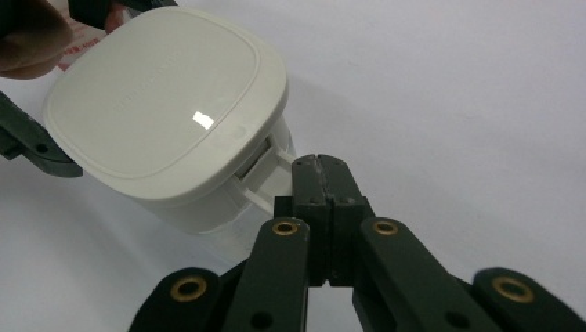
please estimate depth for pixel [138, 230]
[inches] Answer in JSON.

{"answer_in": 8.4}

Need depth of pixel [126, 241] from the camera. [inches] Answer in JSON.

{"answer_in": 8.3}

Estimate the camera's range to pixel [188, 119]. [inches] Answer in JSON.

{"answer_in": 3.9}

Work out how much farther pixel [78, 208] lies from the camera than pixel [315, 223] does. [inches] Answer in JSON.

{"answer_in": 6.1}

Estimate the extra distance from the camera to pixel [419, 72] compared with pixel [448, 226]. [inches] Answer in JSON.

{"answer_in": 2.5}

